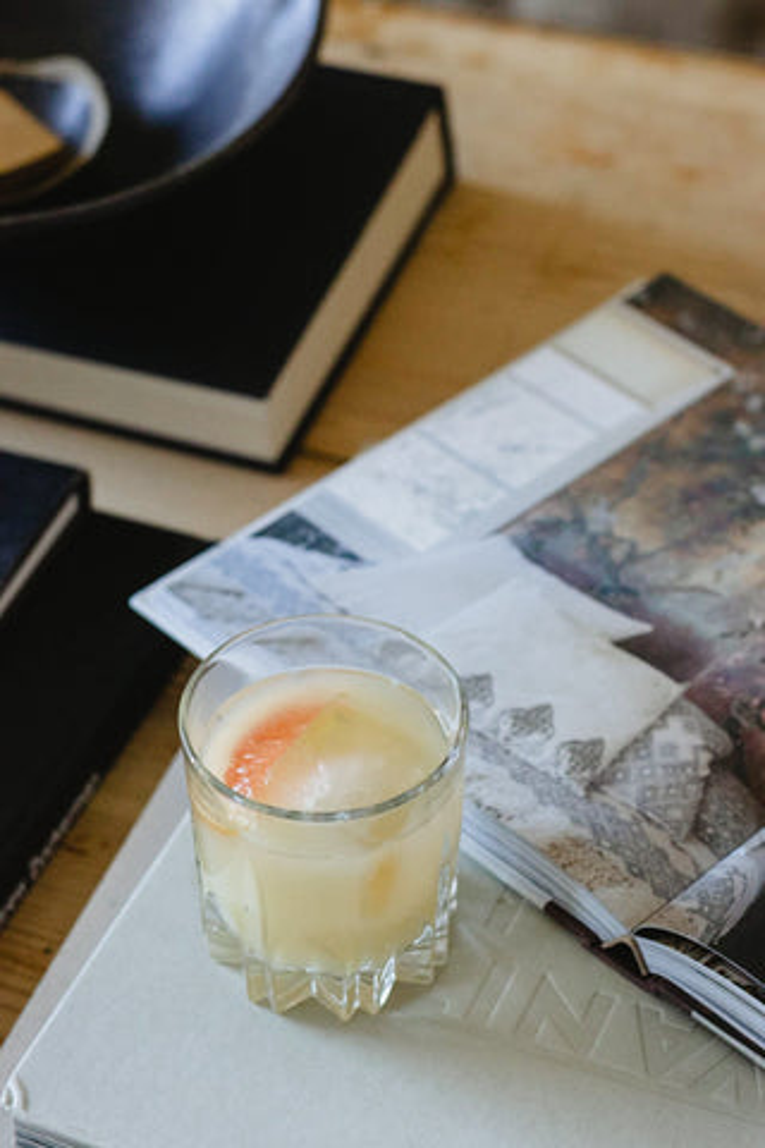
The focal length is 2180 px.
I need the depth offset of the magazine page located at (515,632) relative to the orange citrus garnish located at (266,747), please.
(A) 104 mm
(B) 198 mm
(A) 104 mm

Please tell me the depth of the glass rim as seen from the camera.
(A) 597 mm
(B) 376 mm
(A) 597 mm

Nearer to camera: the cocktail glass, or point (29,565)?
(A) the cocktail glass
(B) point (29,565)
(A) the cocktail glass

Looking at this photo, what's the depth of the faceted glass base?
(A) 631 mm
(B) 300 mm
(A) 631 mm

Which object lies further away from the lens, point (402,486) or point (407,888)?
(A) point (402,486)
(B) point (407,888)
(A) point (402,486)

depth from camera for point (3,374)
(A) 1307 mm
(B) 586 mm
(C) 875 mm
(C) 875 mm

